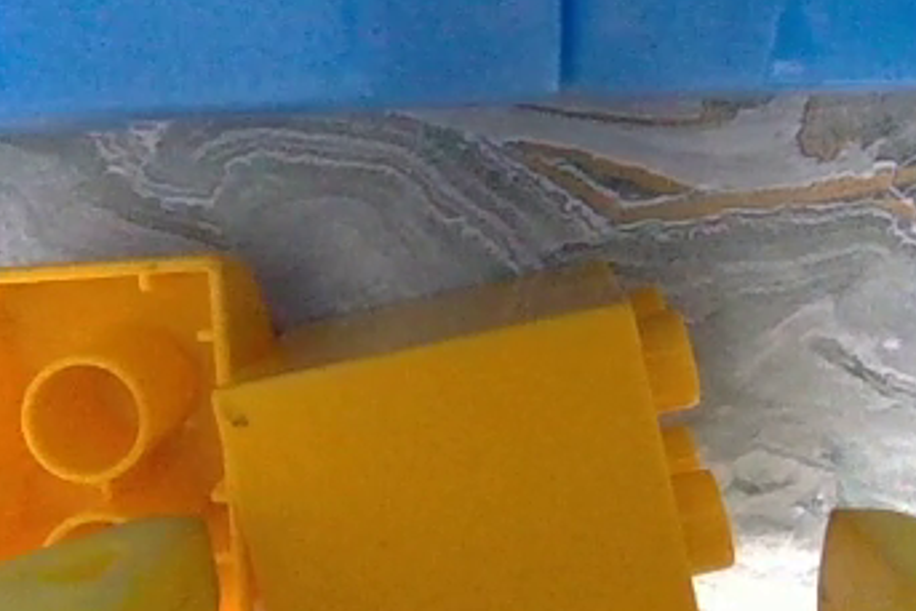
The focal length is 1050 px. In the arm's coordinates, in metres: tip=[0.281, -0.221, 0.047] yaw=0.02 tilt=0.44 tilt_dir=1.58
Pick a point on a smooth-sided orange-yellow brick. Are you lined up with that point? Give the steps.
Smooth-sided orange-yellow brick: pixel (466, 497)
Spot straight below the gripper: (513, 571)
Error right in the picture ≈ -0.005 m
Error up in the picture ≈ 0.007 m
Picture right, in the arm's axes = (cos(yaw), sin(yaw)) = (cos(0.02), sin(0.02)) = (1.000, 0.020)
Picture up, in the arm's axes = (-sin(yaw), cos(yaw)) = (-0.020, 1.000)
Move = error right * picture right + error up * picture up = -0.005 * (1.000, 0.020) + 0.007 * (-0.020, 1.000) = (-0.005, 0.007) m
Goal = tip + move = (0.281, -0.221) + (-0.005, 0.007) = (0.276, -0.214) m
Length of the move = sqrt((-0.005)^2 + 0.007^2) = 0.009 m
Lined up (within 0.02 m)? 0.009 < 0.02, so yes
